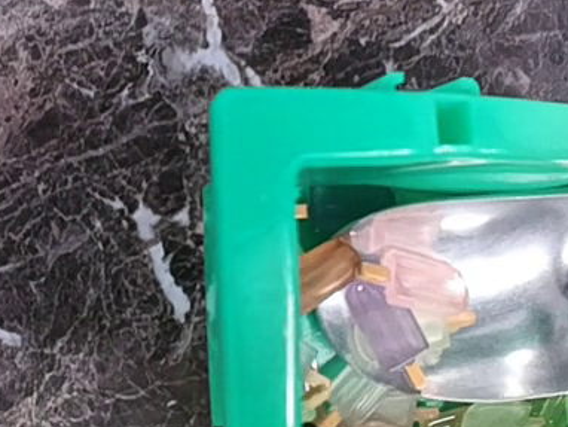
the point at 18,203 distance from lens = 5.8 inches
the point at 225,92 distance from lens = 2.4 inches
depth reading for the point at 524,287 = 4.7 inches
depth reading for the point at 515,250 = 4.7 inches
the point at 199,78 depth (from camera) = 6.4 inches
